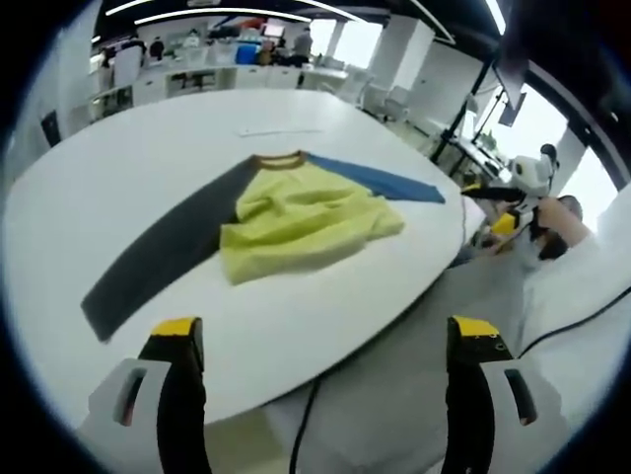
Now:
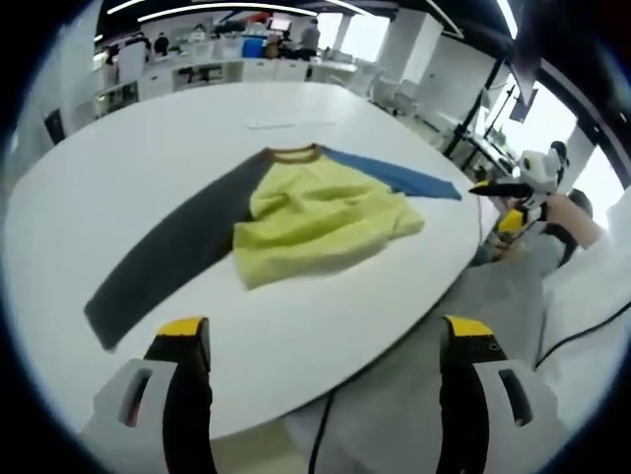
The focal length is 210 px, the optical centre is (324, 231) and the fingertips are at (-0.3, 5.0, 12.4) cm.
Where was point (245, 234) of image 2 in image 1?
[231, 235]
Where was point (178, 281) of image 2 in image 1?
[168, 279]
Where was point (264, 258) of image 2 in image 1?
[248, 256]
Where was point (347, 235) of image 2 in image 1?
[327, 236]
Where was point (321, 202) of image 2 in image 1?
[303, 206]
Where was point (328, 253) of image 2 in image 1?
[309, 252]
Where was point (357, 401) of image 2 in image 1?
[344, 390]
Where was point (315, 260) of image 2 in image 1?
[296, 258]
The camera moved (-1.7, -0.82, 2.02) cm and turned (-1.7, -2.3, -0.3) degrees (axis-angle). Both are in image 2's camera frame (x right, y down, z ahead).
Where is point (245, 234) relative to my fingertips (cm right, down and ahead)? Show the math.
Match in image 1: (231, 235)
Lens distortion: small
Corrected for the turn = (231, 235) rotated by (1.7, 2.3, 0.3) degrees = (241, 228)
Parallax in y = 228 − 234 = -6 px, too small to triangulate
Depth ≈ 26.2 cm
Right of the camera ≈ -10.4 cm
Down from the camera ≈ 0.4 cm
Offset = (right, down, depth) − fingertips = (-10.4, 0.4, 26.2) − (-0.3, 5.0, 12.4) = (-10.1, -4.6, 13.8) cm
Would the fingertips close on that exact spot? no
